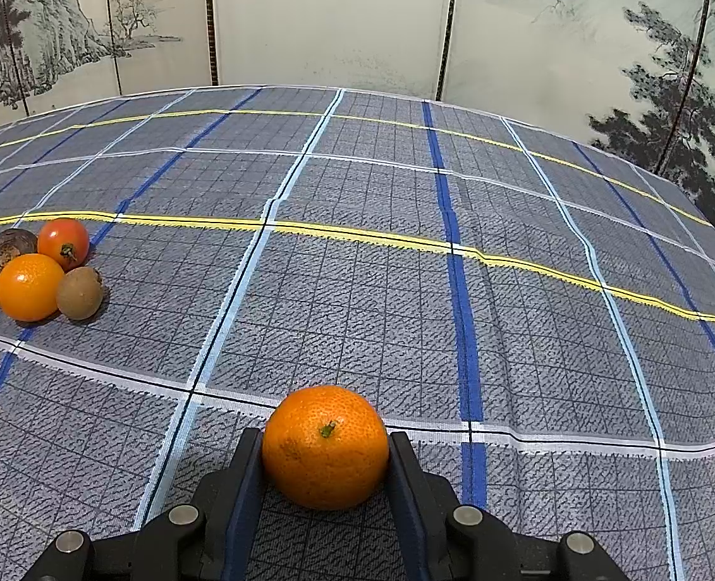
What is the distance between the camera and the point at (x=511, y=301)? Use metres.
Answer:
The point at (x=511, y=301) sits about 0.185 metres away.
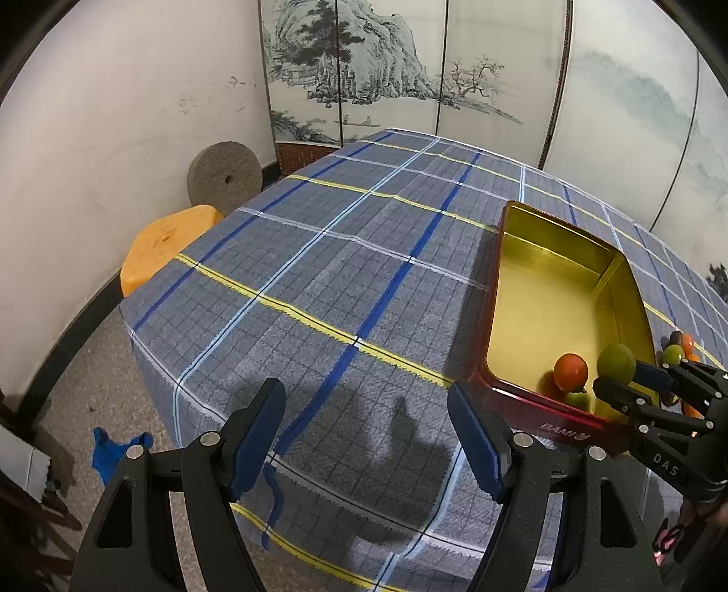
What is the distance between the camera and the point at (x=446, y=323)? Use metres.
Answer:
The point at (x=446, y=323) sits about 0.227 metres away.
